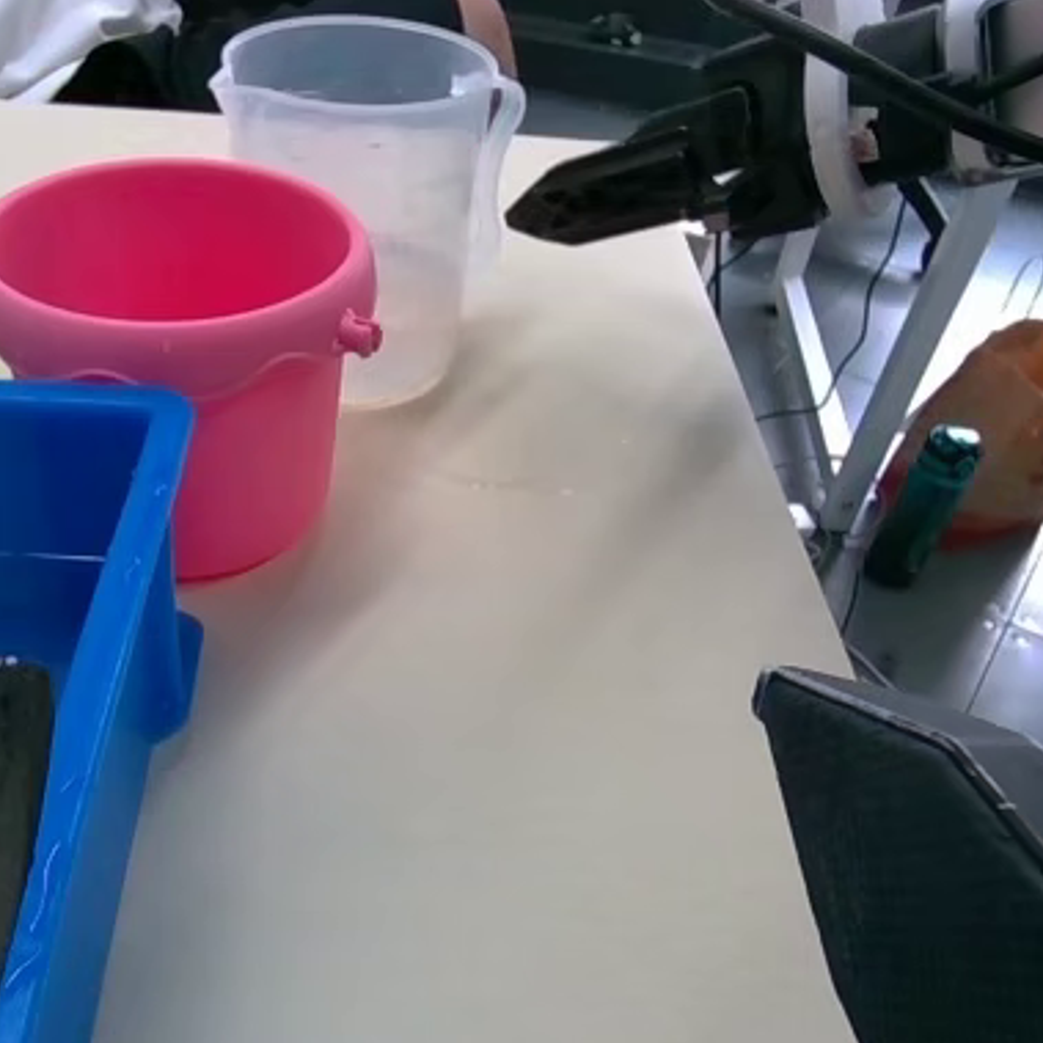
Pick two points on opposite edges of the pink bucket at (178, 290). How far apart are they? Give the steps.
Physical size ~ 12.2 cm
Opposite edges: (80, 169), (329, 474)
Apparent size = sqrt((329 - 80)**2 + (474 - 169)**2) = 394 px
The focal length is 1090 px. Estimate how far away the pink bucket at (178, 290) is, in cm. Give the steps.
Depth = focal length * physical size / apparent size = 1090 * 12.2 / 394 = 33.8 cm
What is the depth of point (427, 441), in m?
0.400
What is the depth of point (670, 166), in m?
0.372
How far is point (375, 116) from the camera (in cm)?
33.8
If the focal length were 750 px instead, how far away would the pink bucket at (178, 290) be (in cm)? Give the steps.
Depth = focal length * physical size / apparent size = 750 * 12.2 / 394 = 23.2 cm
